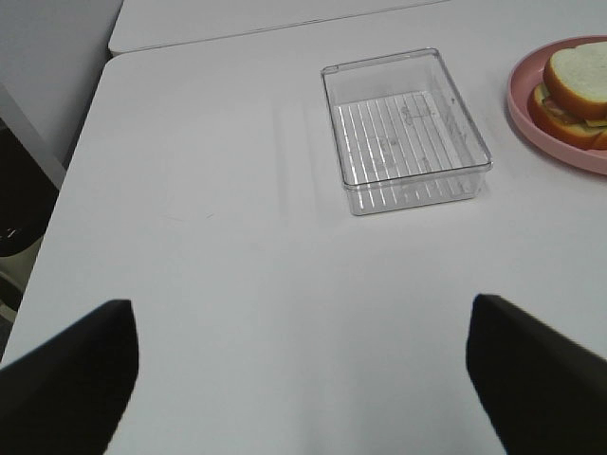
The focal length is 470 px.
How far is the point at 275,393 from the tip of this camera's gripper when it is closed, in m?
0.253

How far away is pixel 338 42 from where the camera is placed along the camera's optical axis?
0.645m

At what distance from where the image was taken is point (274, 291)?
40.7 cm

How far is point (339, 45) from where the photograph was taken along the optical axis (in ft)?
2.098

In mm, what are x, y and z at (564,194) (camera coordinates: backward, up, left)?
(-436, 11, -243)

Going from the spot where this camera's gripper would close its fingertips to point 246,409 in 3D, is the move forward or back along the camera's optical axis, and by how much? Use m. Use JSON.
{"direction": "forward", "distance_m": 0.224}

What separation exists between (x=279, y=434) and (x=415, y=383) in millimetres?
104

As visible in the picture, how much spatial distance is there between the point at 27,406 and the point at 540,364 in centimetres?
9.0

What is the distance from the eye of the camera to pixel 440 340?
0.360m

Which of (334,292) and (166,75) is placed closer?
(334,292)

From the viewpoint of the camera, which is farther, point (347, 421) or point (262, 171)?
point (262, 171)

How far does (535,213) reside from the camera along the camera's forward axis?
42.6cm

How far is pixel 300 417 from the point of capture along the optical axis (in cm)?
33.6

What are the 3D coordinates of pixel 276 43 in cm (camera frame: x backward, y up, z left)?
(-66.4, 23.1, 3.6)

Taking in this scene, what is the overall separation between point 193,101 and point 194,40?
148 mm

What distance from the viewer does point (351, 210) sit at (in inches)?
17.62

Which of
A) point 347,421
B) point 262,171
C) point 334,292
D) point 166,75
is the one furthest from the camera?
point 166,75

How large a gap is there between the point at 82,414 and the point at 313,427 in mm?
268

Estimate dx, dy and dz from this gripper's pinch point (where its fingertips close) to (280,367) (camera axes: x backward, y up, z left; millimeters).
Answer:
(-241, -92, 16)

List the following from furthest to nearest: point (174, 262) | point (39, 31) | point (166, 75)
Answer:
point (166, 75)
point (39, 31)
point (174, 262)

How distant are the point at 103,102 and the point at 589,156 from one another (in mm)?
562

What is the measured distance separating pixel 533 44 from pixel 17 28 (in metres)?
0.604

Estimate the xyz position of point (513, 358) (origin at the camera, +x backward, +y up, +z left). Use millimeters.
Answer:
(-99, -32, -45)

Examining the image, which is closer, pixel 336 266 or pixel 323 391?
pixel 323 391

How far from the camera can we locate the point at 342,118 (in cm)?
54.3

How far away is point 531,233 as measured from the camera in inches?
16.28

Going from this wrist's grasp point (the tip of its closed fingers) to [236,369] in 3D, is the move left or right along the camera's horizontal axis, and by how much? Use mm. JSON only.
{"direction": "left", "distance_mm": 51}
